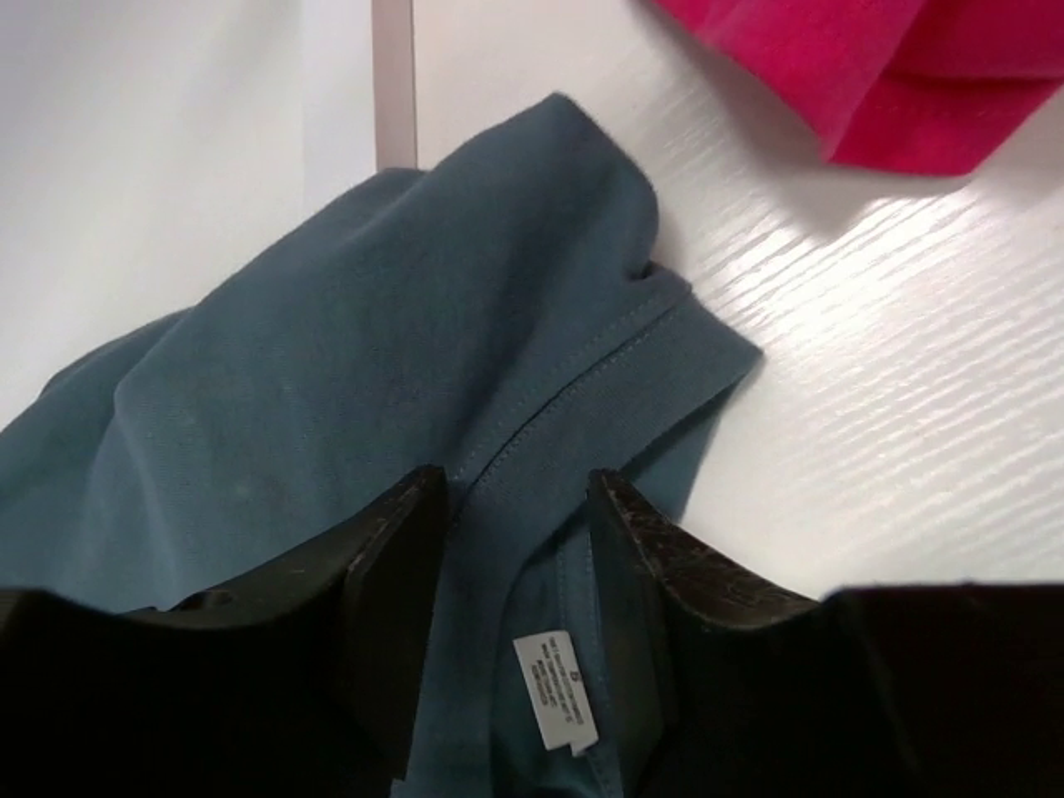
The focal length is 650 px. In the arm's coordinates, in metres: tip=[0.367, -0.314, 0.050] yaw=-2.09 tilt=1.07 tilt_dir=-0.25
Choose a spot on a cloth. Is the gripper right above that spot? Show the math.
Cloth: pixel (918, 87)
Going straight down, the gripper lands at: (511, 479)
Error right in the image ≈ 0.088 m
Error up in the image ≈ 0.077 m
Image right, in the arm's axes = (cos(yaw), sin(yaw)) = (cos(-2.09), sin(-2.09)) = (-0.496, -0.868)
Image up, in the arm's axes = (-sin(yaw), cos(yaw)) = (0.868, -0.496)
Move = error right × image right + error up × image up = 0.088 × (-0.496, -0.868) + 0.077 × (0.868, -0.496) = (0.023, -0.115) m
Target = tip + move = (0.367, -0.314) + (0.023, -0.115) = (0.390, -0.429) m
Length of the move = √(0.023² + (-0.115)²) = 0.117 m
Lined up (within 0.02 m)? 0.117 ≥ 0.02, so no
